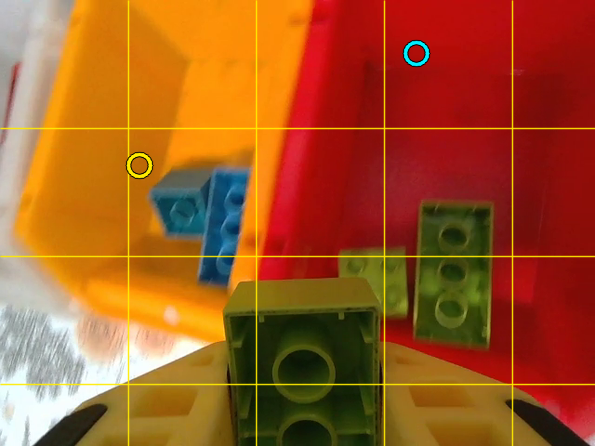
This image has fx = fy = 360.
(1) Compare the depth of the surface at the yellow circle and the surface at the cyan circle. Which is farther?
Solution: the surface at the yellow circle
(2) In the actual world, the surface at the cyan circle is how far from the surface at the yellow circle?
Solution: 16.5 cm
